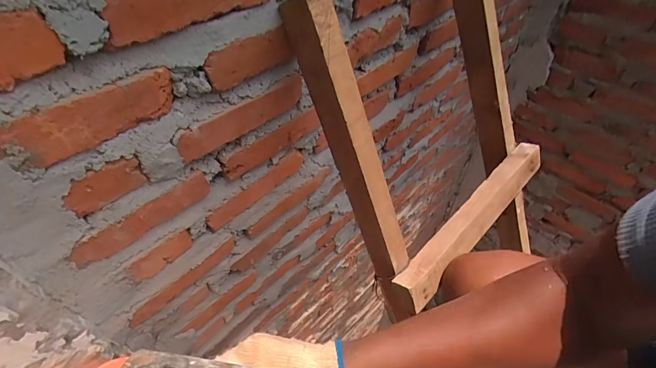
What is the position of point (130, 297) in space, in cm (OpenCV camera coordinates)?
(-26.2, 15.1, 47.0)

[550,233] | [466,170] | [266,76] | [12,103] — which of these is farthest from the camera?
[466,170]

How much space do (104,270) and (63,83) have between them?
9.09 inches

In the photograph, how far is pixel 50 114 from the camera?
29.2 cm

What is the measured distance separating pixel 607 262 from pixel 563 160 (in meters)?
0.994

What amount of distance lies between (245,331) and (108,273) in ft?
1.438

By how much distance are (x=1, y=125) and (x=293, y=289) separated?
0.694 m

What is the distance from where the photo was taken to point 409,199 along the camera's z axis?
1172 mm

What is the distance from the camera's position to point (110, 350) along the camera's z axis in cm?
46.5

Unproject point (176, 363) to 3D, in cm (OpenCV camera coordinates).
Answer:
(-10.6, 12.5, 24.7)

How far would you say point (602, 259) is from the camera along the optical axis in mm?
309

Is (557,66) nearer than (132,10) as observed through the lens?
No

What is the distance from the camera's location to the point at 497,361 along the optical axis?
0.325 meters

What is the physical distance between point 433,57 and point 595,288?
0.544 m

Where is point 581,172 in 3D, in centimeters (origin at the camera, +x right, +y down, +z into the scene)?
(80.3, -3.7, 113.5)

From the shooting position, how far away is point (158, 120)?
14.73 inches

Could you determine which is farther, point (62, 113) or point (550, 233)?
point (550, 233)

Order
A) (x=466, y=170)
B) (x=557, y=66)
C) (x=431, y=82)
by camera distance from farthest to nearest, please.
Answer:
(x=466, y=170)
(x=557, y=66)
(x=431, y=82)

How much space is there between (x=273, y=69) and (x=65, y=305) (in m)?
0.361

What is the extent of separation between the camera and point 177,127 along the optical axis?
39.0cm

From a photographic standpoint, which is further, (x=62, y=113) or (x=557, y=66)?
(x=557, y=66)

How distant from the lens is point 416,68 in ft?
2.307

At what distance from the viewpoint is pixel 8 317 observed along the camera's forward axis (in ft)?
1.062
